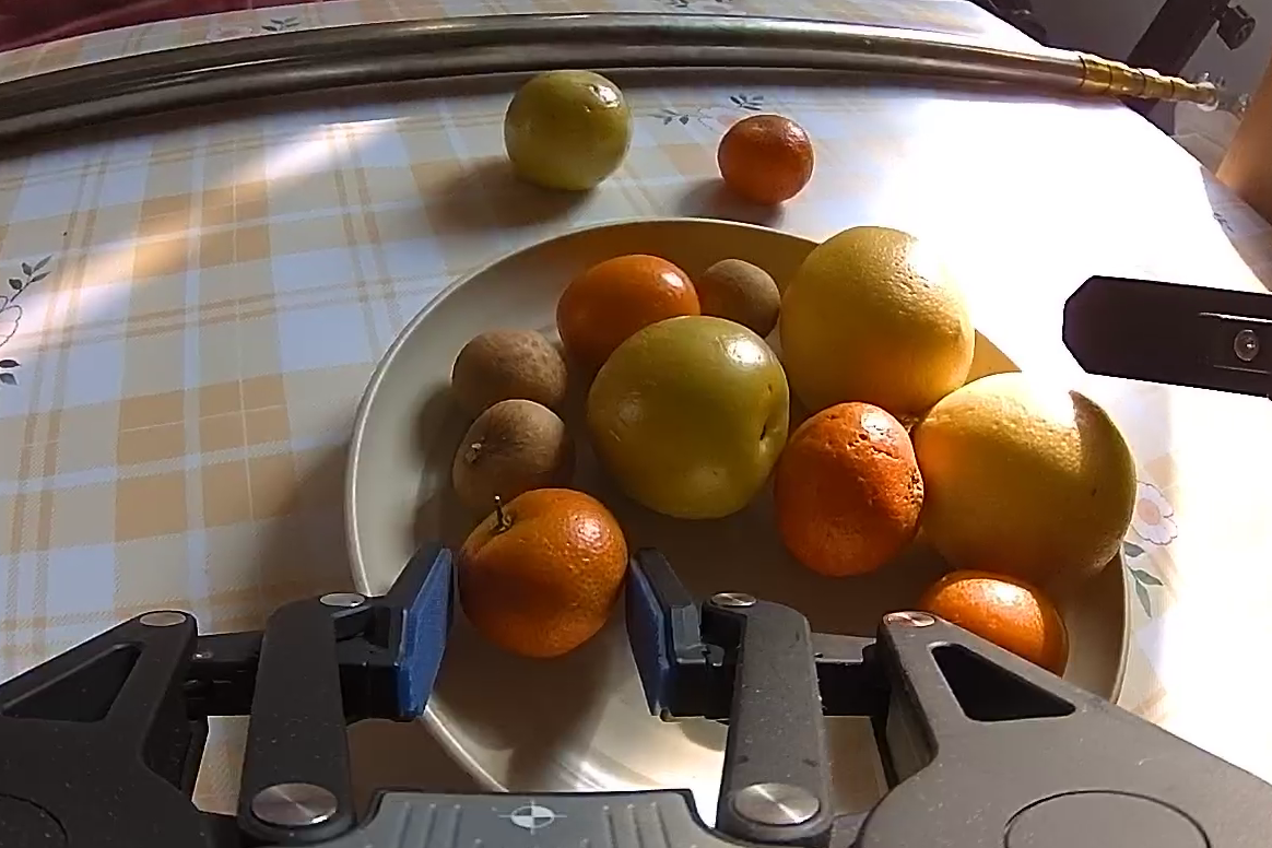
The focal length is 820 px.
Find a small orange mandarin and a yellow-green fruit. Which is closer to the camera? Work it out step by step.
Small orange mandarin: at (613, 298), depth ≈ 20.9 cm
Yellow-green fruit: at (564, 131), depth ≈ 28.0 cm
Comparison: 20.9 < 28.0
Answer: small orange mandarin
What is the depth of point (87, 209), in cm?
27.4
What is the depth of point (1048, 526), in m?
0.154
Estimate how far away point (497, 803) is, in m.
0.062
